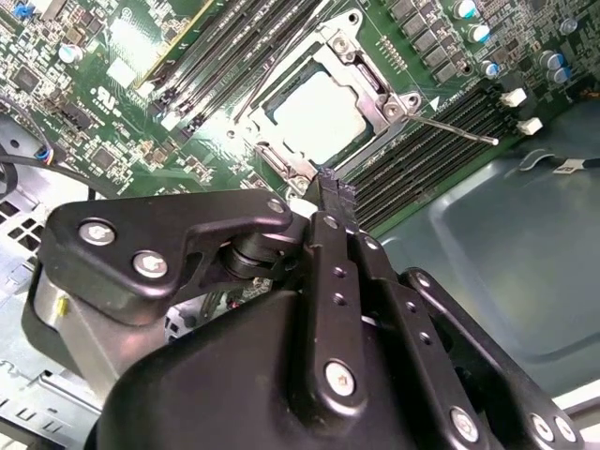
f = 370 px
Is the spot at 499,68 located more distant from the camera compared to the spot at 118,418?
Yes

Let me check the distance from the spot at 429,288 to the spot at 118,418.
Around 0.091 m.

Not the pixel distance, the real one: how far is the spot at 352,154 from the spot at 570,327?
0.139 m or so.

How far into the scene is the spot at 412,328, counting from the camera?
About 0.084 m from the camera.

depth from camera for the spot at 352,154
About 0.227 m from the camera.

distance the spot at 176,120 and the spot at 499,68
Looks like 0.181 m.

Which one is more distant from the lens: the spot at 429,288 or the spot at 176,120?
It would be the spot at 176,120.

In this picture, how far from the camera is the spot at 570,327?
Close to 0.134 m.

